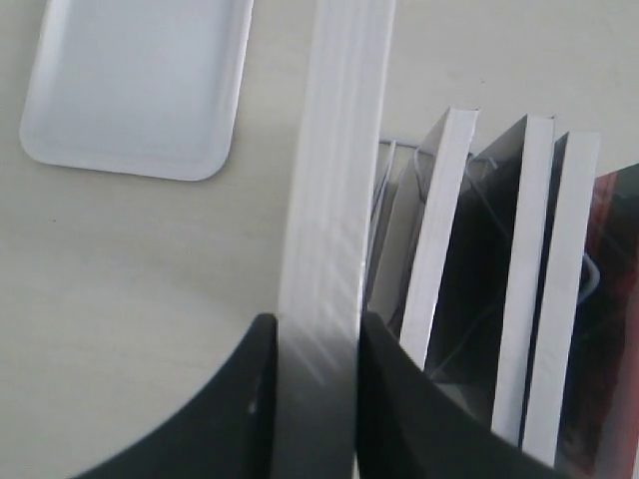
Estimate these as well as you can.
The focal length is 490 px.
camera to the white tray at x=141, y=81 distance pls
Maybe 0.454 m.
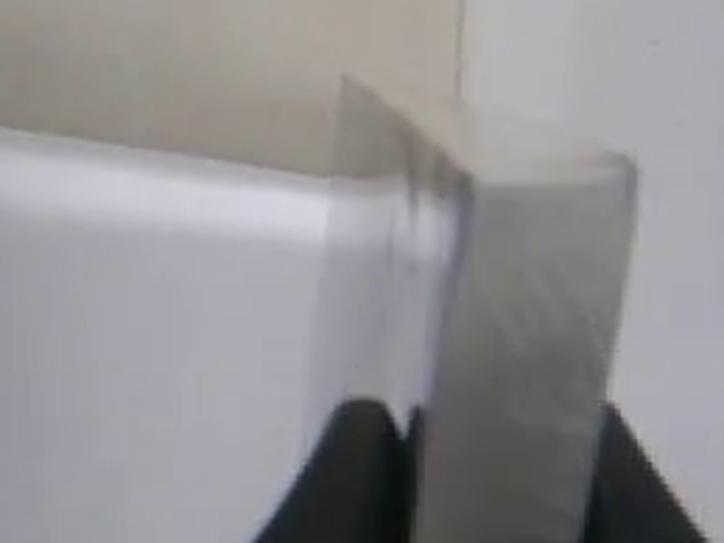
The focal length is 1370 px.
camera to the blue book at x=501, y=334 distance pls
Maybe 0.091 m.
